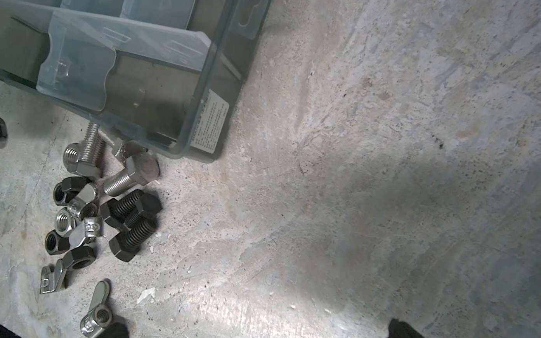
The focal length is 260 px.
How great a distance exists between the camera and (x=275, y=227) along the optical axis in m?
0.176

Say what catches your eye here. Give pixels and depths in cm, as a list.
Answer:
- screws (131, 177): 20.0 cm
- nuts (64, 192): 23.3 cm

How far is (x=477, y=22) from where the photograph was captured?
0.516 feet

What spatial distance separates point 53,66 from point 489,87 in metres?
0.294

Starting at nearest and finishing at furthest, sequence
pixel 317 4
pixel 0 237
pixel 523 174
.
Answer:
1. pixel 523 174
2. pixel 317 4
3. pixel 0 237

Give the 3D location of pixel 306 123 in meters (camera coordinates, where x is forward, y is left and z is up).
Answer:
(0.181, -0.023, 0.028)

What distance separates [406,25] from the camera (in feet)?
0.557

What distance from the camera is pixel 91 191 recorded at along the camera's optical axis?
0.220 meters

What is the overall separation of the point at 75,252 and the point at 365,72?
26.4 cm

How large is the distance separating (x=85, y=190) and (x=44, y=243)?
96 mm

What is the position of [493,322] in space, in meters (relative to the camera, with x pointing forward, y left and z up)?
(0.132, -0.110, -0.071)

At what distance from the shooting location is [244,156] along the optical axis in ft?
0.630

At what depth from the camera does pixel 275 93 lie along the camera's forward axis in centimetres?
19.2

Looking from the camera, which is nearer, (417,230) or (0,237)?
(417,230)

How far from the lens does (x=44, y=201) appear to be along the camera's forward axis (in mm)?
264

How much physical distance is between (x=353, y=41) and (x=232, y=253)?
156mm

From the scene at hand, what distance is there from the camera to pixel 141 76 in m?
0.237

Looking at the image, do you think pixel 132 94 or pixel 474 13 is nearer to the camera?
pixel 474 13
